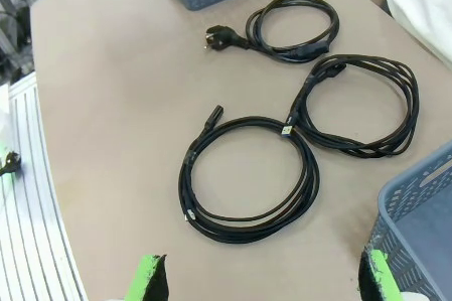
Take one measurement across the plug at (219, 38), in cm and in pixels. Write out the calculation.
Actual span ≈ 5.6 cm
Edges: (205, 38), (242, 38)
Span in the image = 242 - 205 = 37 px
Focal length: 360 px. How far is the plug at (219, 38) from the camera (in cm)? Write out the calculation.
Depth = focal length × actual span / span in the image = 360 × 5.6 / 37 = 54.5 cm
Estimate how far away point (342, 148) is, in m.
0.435
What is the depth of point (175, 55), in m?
0.558
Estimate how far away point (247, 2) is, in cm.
61.7
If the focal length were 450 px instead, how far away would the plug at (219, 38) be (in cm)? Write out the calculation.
Depth = focal length × actual span / span in the image = 450 × 5.6 / 37 = 68.1 cm
